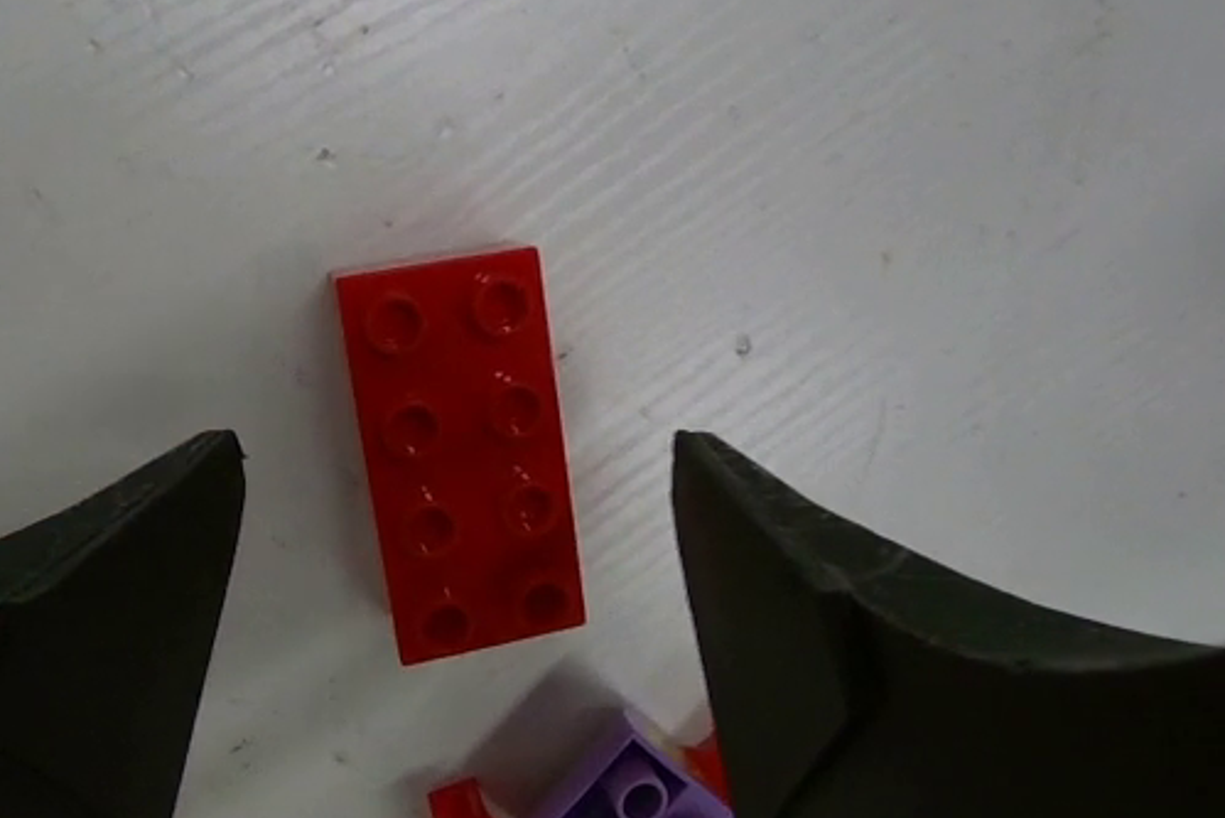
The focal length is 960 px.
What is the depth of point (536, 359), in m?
0.148
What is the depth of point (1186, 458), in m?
0.201
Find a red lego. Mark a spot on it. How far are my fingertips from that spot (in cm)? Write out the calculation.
Where the fingertips would meet: at (450, 452), depth ≈ 14.9 cm
Red lego: at (445, 335), depth ≈ 14.5 cm
Forward = object depth - fingertip depth = 14.5 - 14.9 = -0.4 cm
Right of the fingertips ≈ -0.1 cm
Down from the fingertips ≈ -1.8 cm
Straight-line distance = √(forward² + right² + down²) = √((-0.4)² + (-0.1)² + (-1.8)²) = 1.8 cm
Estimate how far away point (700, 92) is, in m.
0.168
